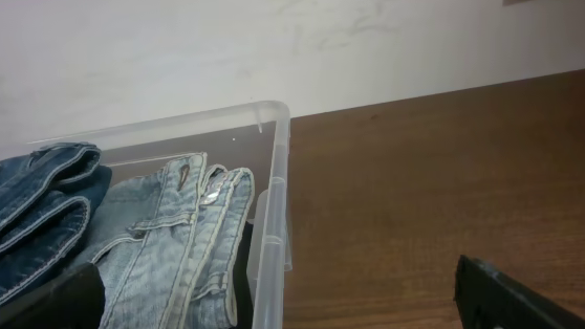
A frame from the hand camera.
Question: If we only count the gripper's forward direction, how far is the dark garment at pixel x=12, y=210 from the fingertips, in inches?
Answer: In the pointing direction, the distance still to close between the jaws and the dark garment at pixel x=12, y=210 is 4.5 inches.

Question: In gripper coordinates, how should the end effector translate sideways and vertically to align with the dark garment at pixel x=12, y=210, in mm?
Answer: In the gripper frame, pointing the fingers straight at the dark garment at pixel x=12, y=210 calls for a shift of 167 millimeters to the left and 53 millimeters down.

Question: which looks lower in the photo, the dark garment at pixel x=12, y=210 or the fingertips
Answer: In the photo, the fingertips appear lower than the dark garment at pixel x=12, y=210.

